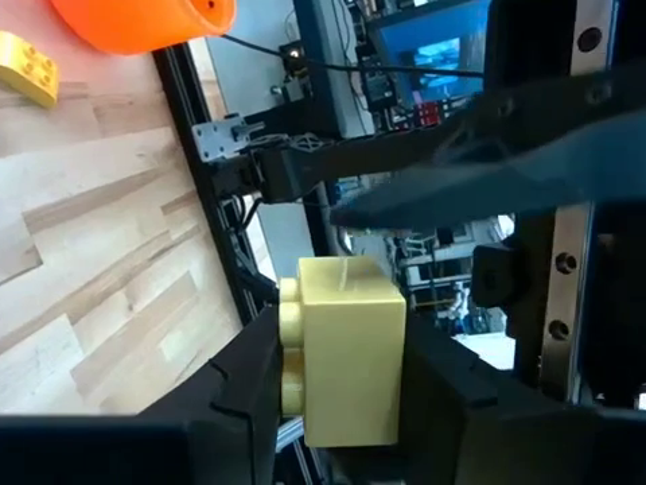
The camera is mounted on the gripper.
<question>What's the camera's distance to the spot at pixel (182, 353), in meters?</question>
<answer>0.492 m from the camera.</answer>
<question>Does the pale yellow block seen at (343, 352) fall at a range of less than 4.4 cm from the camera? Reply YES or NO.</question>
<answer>NO</answer>
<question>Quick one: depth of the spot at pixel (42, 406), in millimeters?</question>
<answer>308 mm.</answer>
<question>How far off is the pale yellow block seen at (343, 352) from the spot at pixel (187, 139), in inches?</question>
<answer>Best guess: 21.4 in.</answer>
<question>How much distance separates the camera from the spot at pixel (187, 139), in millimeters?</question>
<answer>Estimated at 571 mm.</answer>
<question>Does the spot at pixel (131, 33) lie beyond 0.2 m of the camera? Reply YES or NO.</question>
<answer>YES</answer>
